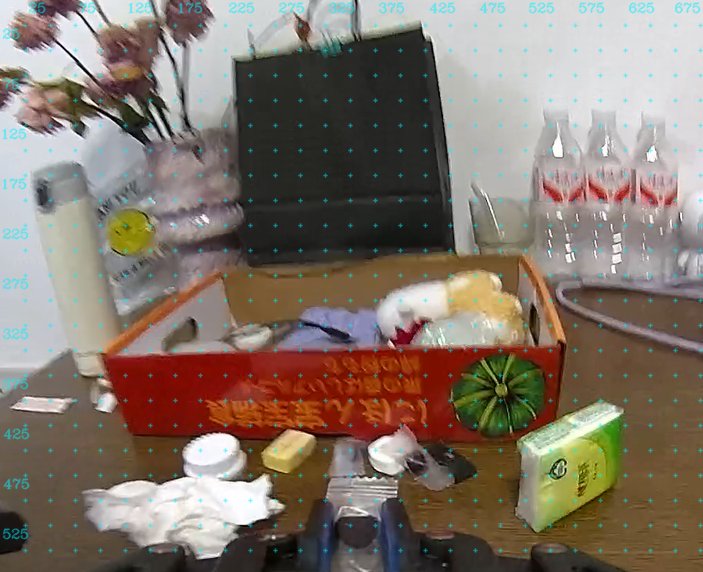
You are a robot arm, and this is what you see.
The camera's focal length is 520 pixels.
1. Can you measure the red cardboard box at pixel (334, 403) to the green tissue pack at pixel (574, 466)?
About 15.8 cm
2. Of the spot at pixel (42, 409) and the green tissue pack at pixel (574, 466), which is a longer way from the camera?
The spot at pixel (42, 409)
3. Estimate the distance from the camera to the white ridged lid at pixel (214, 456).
About 30.9 cm
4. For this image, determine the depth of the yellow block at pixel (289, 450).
About 31.6 cm
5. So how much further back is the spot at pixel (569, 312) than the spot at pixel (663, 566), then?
About 33.7 cm
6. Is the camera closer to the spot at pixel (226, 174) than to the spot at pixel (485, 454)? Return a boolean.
False
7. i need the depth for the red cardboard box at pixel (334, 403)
About 32.7 cm
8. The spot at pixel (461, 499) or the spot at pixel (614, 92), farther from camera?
The spot at pixel (614, 92)
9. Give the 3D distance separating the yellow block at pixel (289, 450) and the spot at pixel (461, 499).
About 11.4 cm
